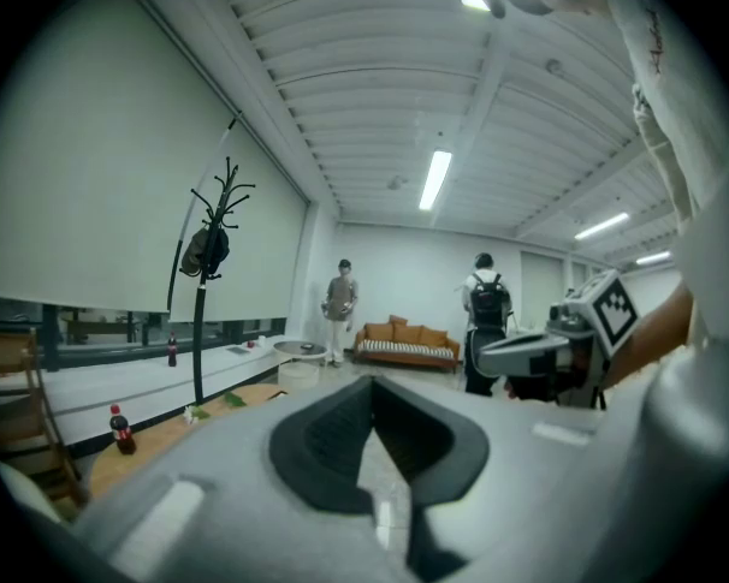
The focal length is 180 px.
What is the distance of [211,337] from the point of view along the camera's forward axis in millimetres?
1493

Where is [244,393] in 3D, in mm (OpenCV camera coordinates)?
(-622, 538, 784)

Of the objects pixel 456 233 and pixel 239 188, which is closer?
pixel 239 188

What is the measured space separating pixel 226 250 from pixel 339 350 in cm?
219.7

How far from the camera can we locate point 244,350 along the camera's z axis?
160.6 centimetres

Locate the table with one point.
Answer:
(171,438)

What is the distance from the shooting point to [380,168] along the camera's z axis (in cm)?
221.3

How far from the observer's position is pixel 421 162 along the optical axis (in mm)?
1970

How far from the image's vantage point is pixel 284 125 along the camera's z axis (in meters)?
1.390

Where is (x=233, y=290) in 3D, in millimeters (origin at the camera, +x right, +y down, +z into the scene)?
(-1271, -4, 1557)

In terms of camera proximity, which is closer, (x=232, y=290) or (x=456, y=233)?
(x=232, y=290)

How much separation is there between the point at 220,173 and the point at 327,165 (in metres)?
1.520

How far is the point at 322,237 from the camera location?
302.0cm

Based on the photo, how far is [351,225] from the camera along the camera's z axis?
361.2 cm

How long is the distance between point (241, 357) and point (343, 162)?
262.3 centimetres

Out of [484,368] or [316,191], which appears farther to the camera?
[316,191]

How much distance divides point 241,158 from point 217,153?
290mm

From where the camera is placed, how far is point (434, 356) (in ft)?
8.729
